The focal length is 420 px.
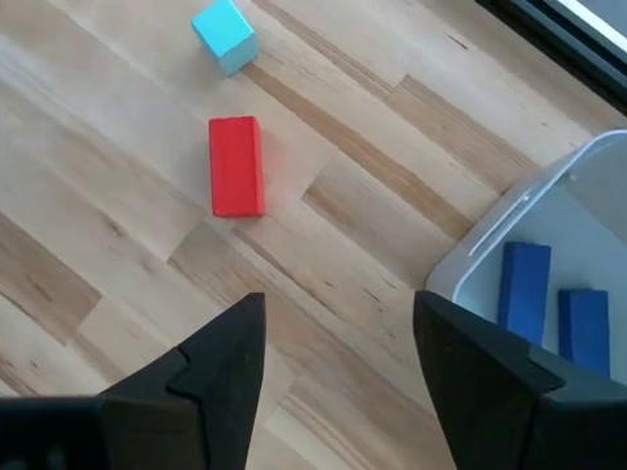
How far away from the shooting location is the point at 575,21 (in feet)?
0.936

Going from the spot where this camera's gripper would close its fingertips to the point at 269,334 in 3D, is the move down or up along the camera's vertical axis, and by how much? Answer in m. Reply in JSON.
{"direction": "down", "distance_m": 0.049}

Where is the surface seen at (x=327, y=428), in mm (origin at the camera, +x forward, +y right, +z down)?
(284, 9, 131)

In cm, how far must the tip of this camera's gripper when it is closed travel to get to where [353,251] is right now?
18.2

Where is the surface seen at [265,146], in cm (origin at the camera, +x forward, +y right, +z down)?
(29.2, -3.3, -6.1)

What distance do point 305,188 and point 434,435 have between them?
18.9 centimetres

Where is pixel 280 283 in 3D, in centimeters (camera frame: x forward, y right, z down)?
(28.8, -2.3, 3.3)

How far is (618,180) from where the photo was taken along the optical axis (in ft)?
0.814

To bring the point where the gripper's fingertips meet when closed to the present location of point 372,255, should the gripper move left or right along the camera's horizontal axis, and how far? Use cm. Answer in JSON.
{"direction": "right", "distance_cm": 3.2}

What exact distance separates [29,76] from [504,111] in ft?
1.095

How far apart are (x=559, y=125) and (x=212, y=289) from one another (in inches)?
10.49

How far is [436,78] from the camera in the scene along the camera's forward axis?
29.6 cm

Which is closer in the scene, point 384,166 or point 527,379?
point 527,379

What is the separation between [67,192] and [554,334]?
1.143 feet

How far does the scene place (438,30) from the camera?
0.298m

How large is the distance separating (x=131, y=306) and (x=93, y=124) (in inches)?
5.07

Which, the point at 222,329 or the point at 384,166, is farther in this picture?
the point at 384,166

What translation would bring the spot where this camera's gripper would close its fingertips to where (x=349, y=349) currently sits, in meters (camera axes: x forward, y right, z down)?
(0.178, 0.016, 0.059)

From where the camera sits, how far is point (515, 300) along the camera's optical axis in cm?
27.2

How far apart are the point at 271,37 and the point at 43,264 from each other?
0.223 meters

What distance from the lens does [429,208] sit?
0.292 m

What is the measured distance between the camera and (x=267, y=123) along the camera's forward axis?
0.292 meters

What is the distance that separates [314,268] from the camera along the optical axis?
28.9 cm

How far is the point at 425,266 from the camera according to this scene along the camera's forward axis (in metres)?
0.291

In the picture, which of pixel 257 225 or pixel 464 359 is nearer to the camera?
pixel 464 359
